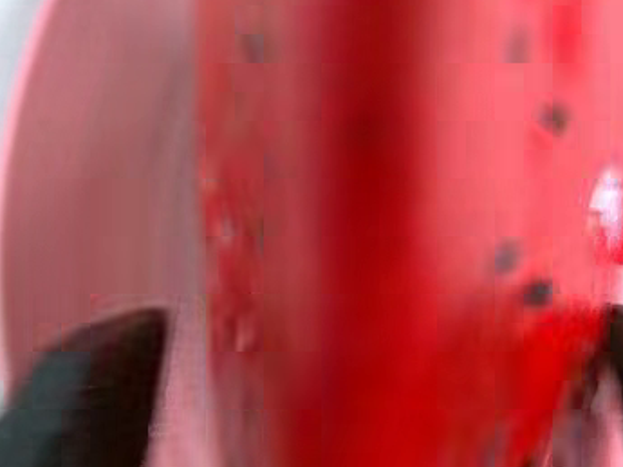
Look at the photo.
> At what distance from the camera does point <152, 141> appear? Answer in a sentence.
Point <152, 141> sits about 12.6 centimetres away.
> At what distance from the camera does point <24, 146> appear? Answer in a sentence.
Point <24, 146> sits about 12.9 centimetres away.
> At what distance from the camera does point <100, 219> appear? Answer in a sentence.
Point <100, 219> sits about 12.7 centimetres away.
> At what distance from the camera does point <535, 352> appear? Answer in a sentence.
Point <535, 352> sits about 7.7 centimetres away.
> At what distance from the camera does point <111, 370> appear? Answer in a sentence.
Point <111, 370> sits about 7.8 centimetres away.
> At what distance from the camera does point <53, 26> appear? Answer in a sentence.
Point <53, 26> sits about 12.7 centimetres away.
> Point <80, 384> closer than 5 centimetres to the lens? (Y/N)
N.
